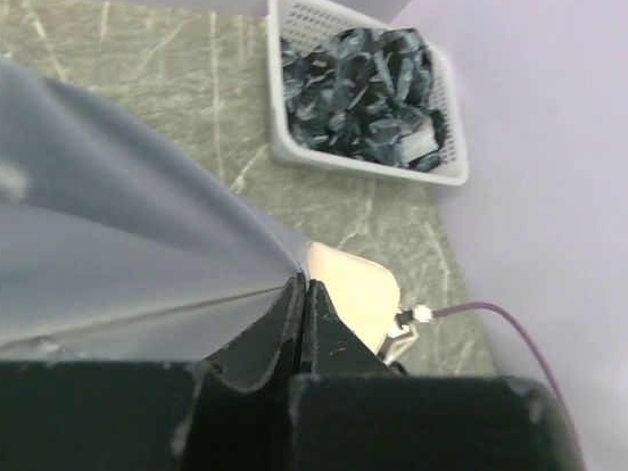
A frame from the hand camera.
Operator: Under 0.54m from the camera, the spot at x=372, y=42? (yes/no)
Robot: no
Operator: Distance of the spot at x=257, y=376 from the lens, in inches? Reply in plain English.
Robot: The distance from the camera to the spot at x=257, y=376 is 2.8in.
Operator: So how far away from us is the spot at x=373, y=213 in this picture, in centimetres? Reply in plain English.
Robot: The spot at x=373, y=213 sits 73.3cm from the camera.
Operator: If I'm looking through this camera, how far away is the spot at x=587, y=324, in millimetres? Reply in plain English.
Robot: The spot at x=587, y=324 appears at a camera distance of 664mm.
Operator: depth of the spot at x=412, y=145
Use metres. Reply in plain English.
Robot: From where the picture was taken, the spot at x=412, y=145 is about 0.706m away.
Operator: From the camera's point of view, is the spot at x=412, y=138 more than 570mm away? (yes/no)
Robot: yes
